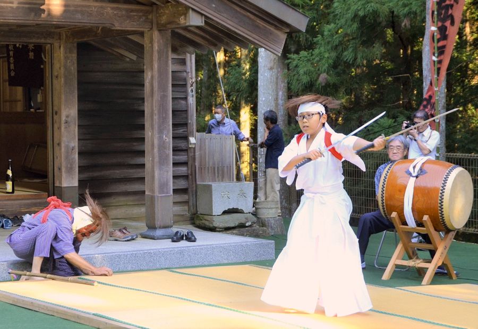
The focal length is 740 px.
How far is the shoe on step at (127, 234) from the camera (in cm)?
855.1
